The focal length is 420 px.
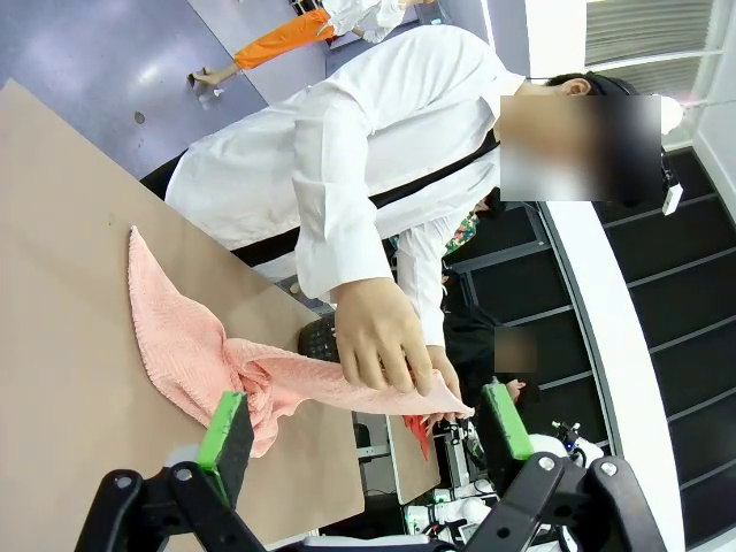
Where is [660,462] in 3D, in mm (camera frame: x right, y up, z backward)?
(3123, -1918, -3348)

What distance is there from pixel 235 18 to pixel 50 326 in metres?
3.911

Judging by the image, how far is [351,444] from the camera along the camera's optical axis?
46.90 inches

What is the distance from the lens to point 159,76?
6.837ft

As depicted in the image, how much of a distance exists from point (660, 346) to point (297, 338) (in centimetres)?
435.0

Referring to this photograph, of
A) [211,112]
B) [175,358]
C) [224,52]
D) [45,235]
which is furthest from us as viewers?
[224,52]

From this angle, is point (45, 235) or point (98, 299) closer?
point (45, 235)

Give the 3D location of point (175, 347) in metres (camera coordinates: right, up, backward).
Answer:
(-0.304, -0.104, -0.611)

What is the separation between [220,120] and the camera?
9.025 feet

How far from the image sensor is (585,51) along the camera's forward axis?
3091mm

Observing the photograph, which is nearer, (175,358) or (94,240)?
(94,240)

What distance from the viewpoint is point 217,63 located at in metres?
2.860

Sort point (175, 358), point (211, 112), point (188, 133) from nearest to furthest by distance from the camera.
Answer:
point (175, 358) < point (188, 133) < point (211, 112)

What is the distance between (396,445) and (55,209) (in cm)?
194.0

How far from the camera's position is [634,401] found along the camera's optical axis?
3.708m

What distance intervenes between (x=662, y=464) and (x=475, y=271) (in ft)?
10.722

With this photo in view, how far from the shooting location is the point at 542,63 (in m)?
2.973

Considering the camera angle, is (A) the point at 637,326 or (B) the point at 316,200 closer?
(B) the point at 316,200

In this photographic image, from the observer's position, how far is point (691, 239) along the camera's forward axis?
387.3 centimetres

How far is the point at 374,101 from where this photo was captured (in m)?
0.629

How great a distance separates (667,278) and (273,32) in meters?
4.617

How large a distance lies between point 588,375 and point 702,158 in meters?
3.193

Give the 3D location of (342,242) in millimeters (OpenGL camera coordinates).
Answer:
(-31, 51, -523)
